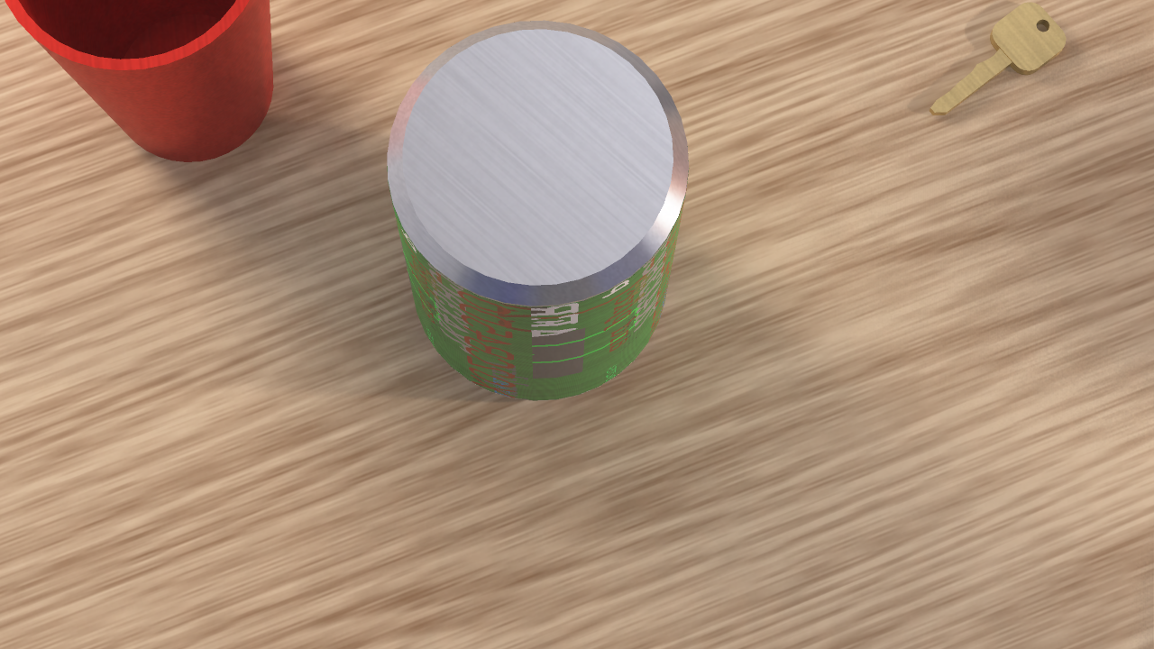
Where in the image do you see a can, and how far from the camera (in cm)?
(538, 205), 52.3 cm

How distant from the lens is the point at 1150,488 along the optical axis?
62.0cm

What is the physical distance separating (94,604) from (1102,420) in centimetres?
29.2

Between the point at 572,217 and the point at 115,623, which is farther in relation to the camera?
the point at 115,623

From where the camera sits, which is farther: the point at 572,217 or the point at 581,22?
the point at 581,22

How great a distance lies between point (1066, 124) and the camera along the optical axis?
25.50 inches

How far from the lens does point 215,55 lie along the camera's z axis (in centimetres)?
55.6

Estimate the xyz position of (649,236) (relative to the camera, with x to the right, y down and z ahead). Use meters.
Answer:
(0.018, -0.021, 0.523)

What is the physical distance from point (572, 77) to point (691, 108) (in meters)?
0.121

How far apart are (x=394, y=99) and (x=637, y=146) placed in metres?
0.140

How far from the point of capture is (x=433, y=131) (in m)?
0.528

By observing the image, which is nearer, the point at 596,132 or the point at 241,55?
the point at 596,132

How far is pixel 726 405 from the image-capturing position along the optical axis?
624 mm

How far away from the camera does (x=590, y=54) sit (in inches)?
21.01

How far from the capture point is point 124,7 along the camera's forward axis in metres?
0.631

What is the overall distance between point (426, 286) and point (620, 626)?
12.1 cm

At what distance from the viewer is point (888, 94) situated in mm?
650

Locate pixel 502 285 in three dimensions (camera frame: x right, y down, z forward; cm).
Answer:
(-1.8, -0.9, 51.9)
